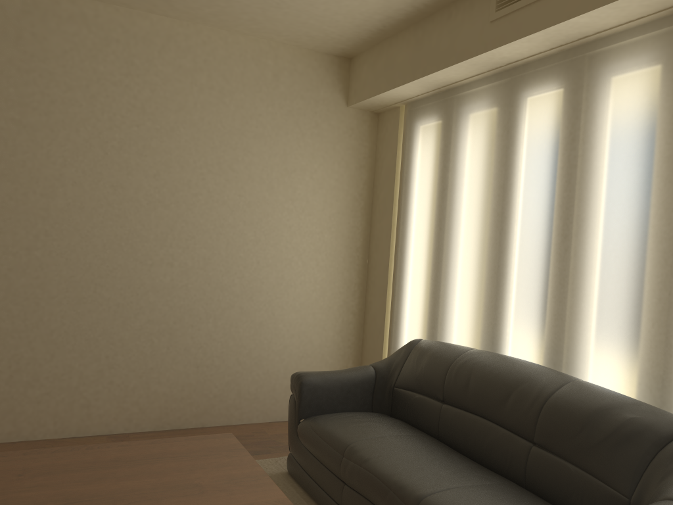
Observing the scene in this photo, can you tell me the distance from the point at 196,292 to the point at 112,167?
1.07 meters

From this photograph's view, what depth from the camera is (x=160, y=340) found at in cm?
427

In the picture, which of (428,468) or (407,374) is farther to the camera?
(407,374)

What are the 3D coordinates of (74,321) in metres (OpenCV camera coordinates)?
(-1.80, 0.47, 4.01)

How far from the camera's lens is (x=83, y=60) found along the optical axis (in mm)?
3962

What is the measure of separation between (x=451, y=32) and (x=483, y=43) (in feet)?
1.13

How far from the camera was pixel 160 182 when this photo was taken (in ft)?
13.8

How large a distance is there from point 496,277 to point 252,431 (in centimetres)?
220

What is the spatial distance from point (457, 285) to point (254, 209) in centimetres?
169

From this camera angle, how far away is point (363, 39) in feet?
14.3

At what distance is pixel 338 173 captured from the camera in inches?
191

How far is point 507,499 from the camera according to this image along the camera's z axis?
2.39m

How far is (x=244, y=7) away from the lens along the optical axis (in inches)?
154

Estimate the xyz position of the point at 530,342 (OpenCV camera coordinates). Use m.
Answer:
(1.08, 0.50, 3.26)

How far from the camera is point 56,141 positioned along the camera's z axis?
3.91 metres

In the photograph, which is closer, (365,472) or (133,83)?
(365,472)

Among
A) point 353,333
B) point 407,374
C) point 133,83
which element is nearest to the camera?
point 407,374

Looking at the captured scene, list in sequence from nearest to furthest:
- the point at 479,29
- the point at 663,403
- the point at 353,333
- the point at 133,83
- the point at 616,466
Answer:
1. the point at 616,466
2. the point at 663,403
3. the point at 479,29
4. the point at 133,83
5. the point at 353,333

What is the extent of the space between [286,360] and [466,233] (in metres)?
1.84

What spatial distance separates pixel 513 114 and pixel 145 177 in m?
2.54

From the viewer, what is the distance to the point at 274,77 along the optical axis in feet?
15.0

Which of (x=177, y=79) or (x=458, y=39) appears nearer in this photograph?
(x=458, y=39)

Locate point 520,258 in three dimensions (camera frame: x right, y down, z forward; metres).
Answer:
(1.06, 0.04, 3.36)
